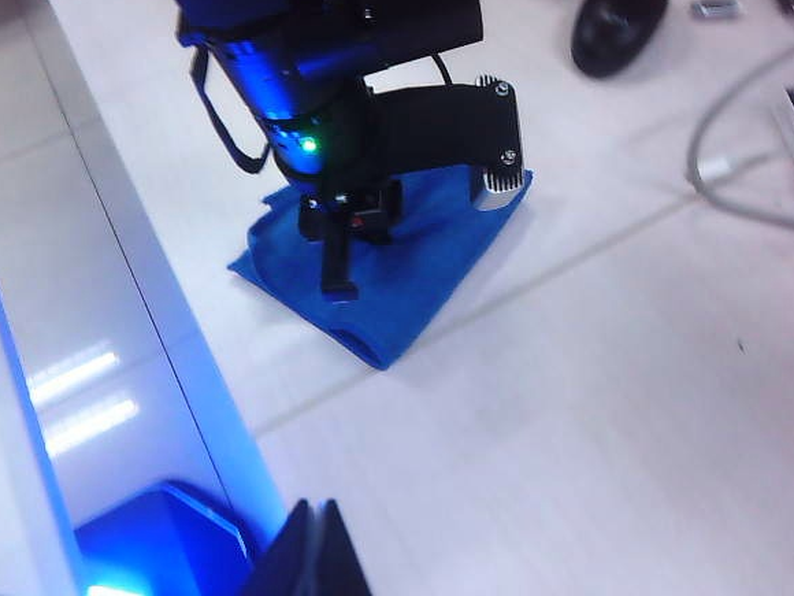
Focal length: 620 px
(1) How much approach distance remains between the fingertips and the rag @ 407,281?
Solution: ~27.6 cm
(2) What side-to-side motion aligns the claw with the rag @ 407,281?
Solution: 2.5 cm to the right
